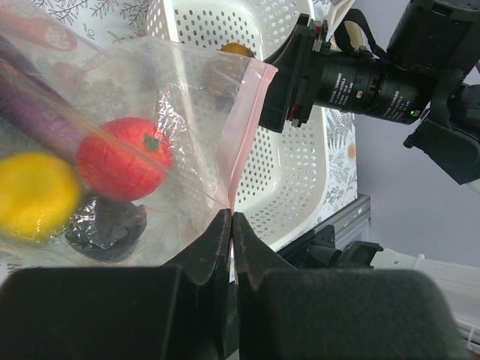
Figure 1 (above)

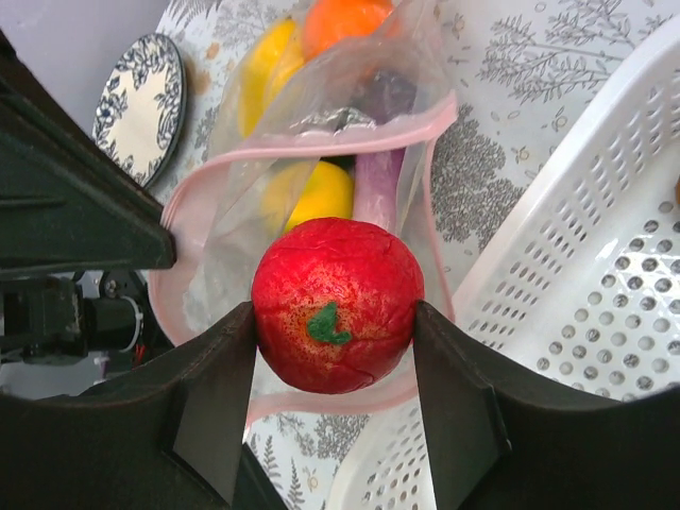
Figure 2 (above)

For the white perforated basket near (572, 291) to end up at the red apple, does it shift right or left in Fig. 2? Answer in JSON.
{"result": "left"}

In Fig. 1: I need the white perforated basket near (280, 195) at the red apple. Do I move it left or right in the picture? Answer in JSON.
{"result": "left"}

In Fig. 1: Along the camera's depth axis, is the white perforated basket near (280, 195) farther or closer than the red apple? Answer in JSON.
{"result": "farther"}

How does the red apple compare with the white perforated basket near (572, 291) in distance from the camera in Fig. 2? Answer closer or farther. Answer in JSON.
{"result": "closer"}

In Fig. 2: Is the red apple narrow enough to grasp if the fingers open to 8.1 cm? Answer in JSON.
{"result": true}

